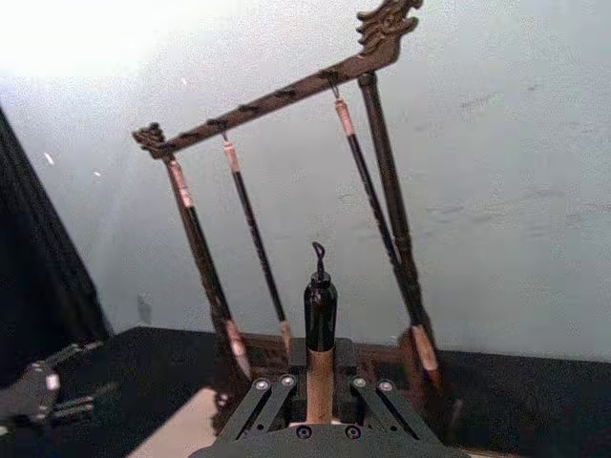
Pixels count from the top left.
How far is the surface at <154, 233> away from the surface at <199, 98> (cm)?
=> It comes to 31.3 cm.
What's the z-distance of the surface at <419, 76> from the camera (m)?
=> Looks like 0.392 m.
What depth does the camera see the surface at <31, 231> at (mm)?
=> Estimated at 924 mm.
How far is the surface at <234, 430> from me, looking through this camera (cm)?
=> It's 10.9 cm away.
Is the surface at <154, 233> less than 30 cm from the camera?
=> No.
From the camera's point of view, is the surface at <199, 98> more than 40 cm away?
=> Yes.
